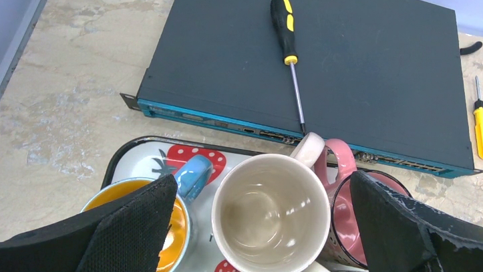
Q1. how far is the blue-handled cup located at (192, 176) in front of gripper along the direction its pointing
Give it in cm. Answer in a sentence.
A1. The gripper's remaining advance to be level with the blue-handled cup located at (192, 176) is 5.8 cm.

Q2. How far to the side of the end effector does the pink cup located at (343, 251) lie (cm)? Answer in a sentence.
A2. Compared with the fingertips, the pink cup located at (343, 251) sits off to the side by 5.9 cm to the right.

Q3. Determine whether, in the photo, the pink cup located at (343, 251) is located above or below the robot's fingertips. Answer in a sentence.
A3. In the photo, the pink cup located at (343, 251) is below the robot's fingertips.

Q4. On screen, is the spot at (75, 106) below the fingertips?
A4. No.

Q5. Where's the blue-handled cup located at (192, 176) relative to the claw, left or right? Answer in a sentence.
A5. To bring the tool in line with the blue-handled cup located at (192, 176), nudge it left.

